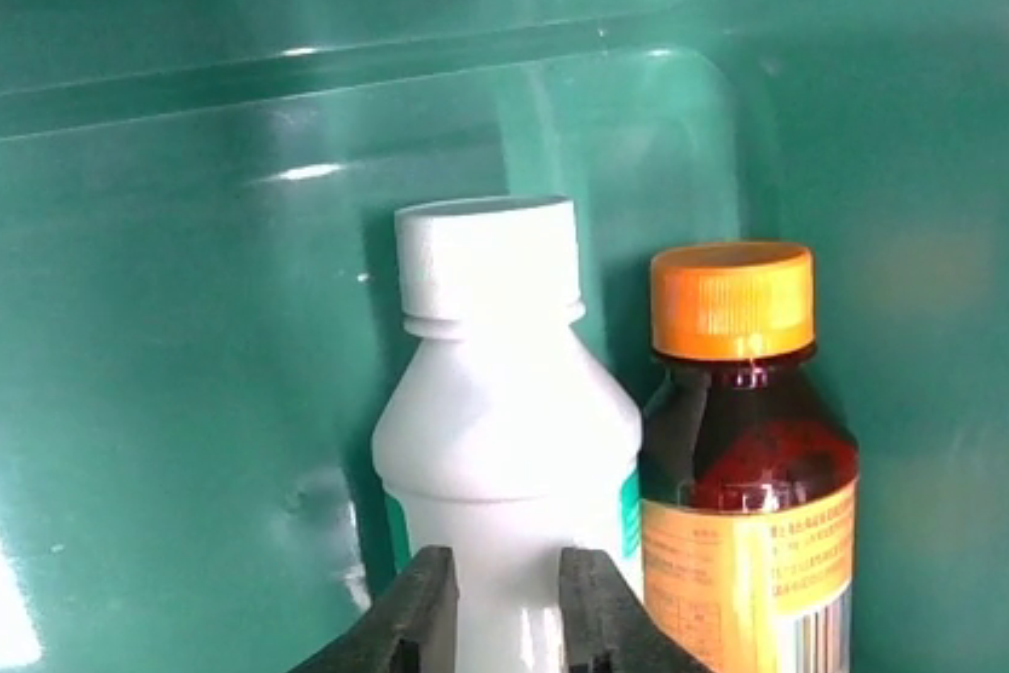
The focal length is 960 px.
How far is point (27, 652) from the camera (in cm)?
16.7
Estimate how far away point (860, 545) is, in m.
0.179
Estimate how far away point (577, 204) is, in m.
0.177
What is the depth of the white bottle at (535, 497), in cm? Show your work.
Actual size ~ 4.0 cm
Opposite edges: (388, 497), (637, 497)
Size in the image = 637 - 388 = 249 px
Distance = focal length * actual size / size in the image = 960 * 4.0 / 249 = 15.4 cm
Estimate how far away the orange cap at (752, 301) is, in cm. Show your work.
Actual size ~ 2.6 cm
Opposite edges: (652, 301), (811, 301)
Size in the image = 811 - 652 = 159 px
Distance = focal length * actual size / size in the image = 960 * 2.6 / 159 = 15.7 cm
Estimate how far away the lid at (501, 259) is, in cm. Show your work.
Actual size ~ 2.6 cm
Opposite edges: (400, 259), (577, 259)
Size in the image = 577 - 400 = 177 px
Distance = focal length * actual size / size in the image = 960 * 2.6 / 177 = 14.1 cm
